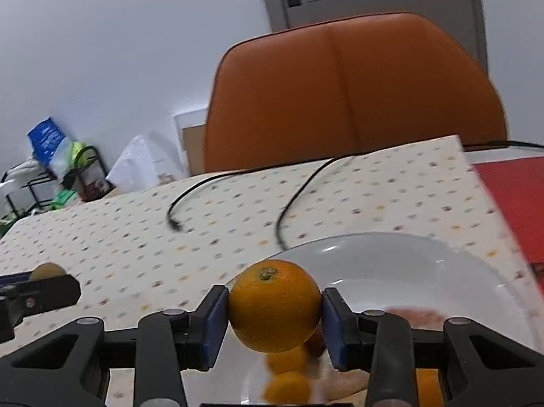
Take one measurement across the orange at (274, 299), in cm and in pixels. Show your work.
True span: about 3.2 cm
Edges: (274, 260), (274, 352)
Span in the image = 352 - 260 = 92 px
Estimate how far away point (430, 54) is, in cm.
56.8
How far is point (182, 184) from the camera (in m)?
0.52
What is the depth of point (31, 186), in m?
2.01
